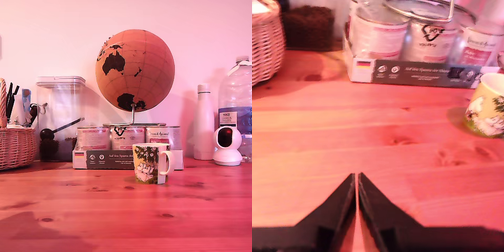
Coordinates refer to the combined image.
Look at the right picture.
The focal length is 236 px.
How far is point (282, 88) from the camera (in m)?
0.435
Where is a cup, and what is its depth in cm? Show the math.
Location: (490, 105)
Edges: (488, 73), (488, 137)
Span in pixels = 137 - 73 = 64 px
True span ~ 10.6 cm
Depth = focal length * true span / span in pixels = 236 * 10.6 / 64 = 39.1 cm
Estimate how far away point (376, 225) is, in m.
0.077
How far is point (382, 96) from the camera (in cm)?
45.2
